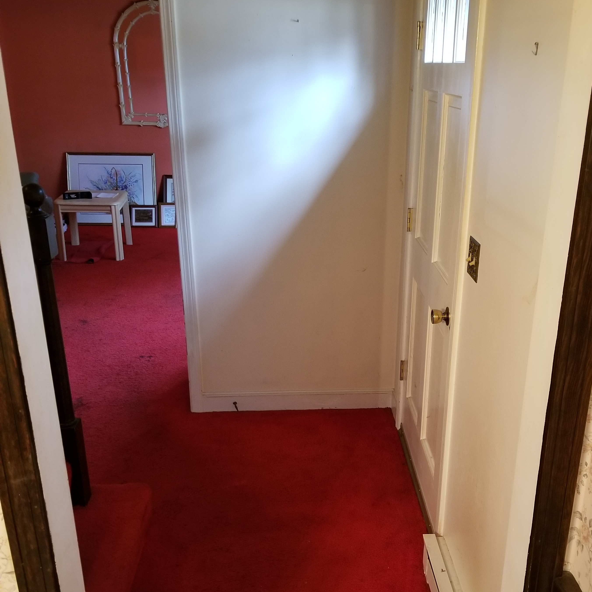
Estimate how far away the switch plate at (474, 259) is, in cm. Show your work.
Endpoints: (471, 235), (476, 282)
Actual size ≈ 13.7 cm
Size in pixels = √((476 − 471)² + (282 − 235)²) = 47 px
Focal length ≈ 660 px
Distance = focal length × actual size / size in pixels = 660 × 13.7 / 47 = 192.4 cm
